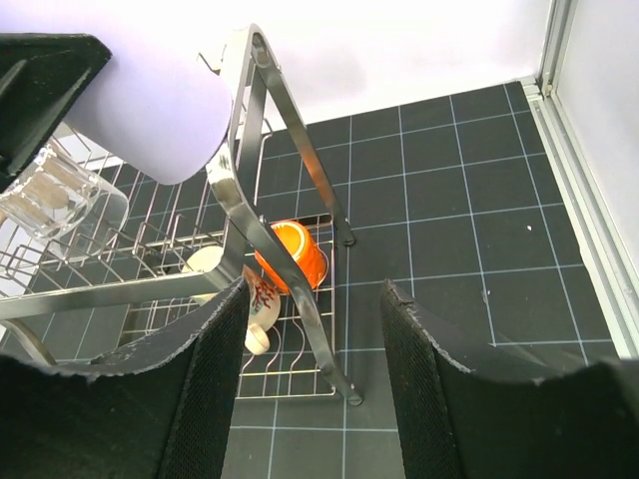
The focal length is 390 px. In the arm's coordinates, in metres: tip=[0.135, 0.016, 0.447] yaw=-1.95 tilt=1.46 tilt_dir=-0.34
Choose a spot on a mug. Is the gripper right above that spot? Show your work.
Mug: at (267, 319)
Spot straight below the gripper: (423, 433)
Error right in the image ≈ 0.001 m
Error up in the image ≈ -0.029 m (measured in the arm's xy plane; from this camera angle, the point appears above the landing spot)
Image right, in the arm's axes = (cos(yaw), sin(yaw)) = (cos(-1.95), sin(-1.95)) = (-0.370, -0.929)
Image up, in the arm's axes = (-sin(yaw), cos(yaw)) = (0.929, -0.370)
Move = error right · image right + error up · image up = 0.001 · (-0.370, -0.929) + (-0.029) · (0.929, -0.370) = (-0.027, 0.010) m
Goal = tip + move = (0.135, 0.016) + (-0.027, 0.010) = (0.108, 0.026) m
Length of the move = √((-0.027)² + 0.010²) = 0.029 m
Lined up (within 0.02 m)? 0.029 ≥ 0.02, so no
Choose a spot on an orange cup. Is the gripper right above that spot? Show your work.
Orange cup: at (296, 239)
Spot straight below the gripper: (423, 433)
Error right in the image ≈ -0.135 m
Error up in the image ≈ 0.240 m
Image right, in the arm's axes = (cos(yaw), sin(yaw)) = (cos(-1.95), sin(-1.95)) = (-0.370, -0.929)
Image up, in the arm's axes = (-sin(yaw), cos(yaw)) = (0.929, -0.370)
Move = error right · image right + error up · image up = -0.135 · (-0.370, -0.929) + 0.240 · (0.929, -0.370) = (0.273, 0.037) m
Goal = tip + move = (0.135, 0.016) + (0.273, 0.037) = (0.408, 0.053) m
Length of the move = √(0.273² + 0.037²) = 0.275 m
Lined up (within 0.02 m)? 0.275 ≥ 0.02, so no
